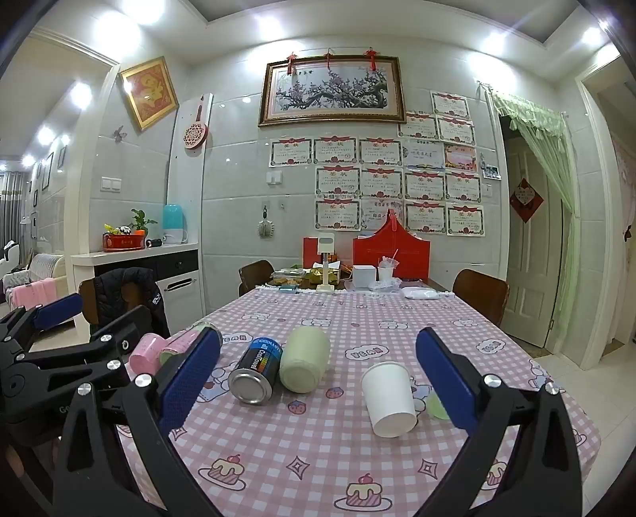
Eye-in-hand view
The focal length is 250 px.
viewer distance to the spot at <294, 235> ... 151.6 centimeters
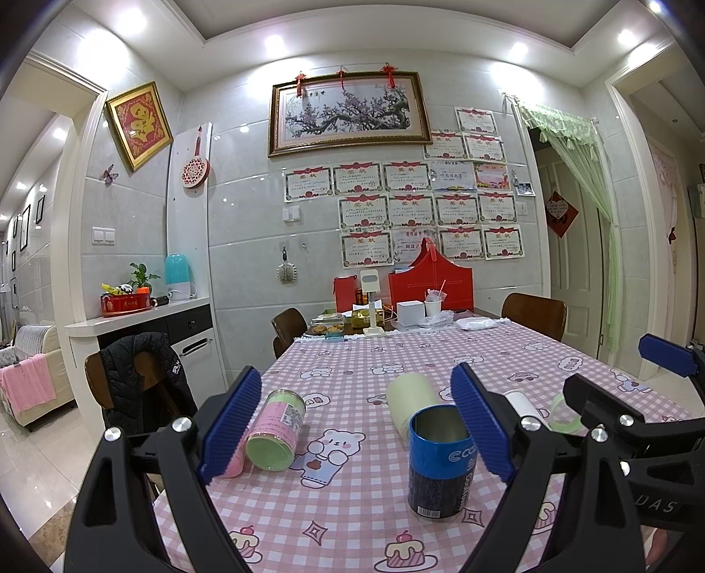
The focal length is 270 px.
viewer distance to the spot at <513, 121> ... 132.8 centimeters
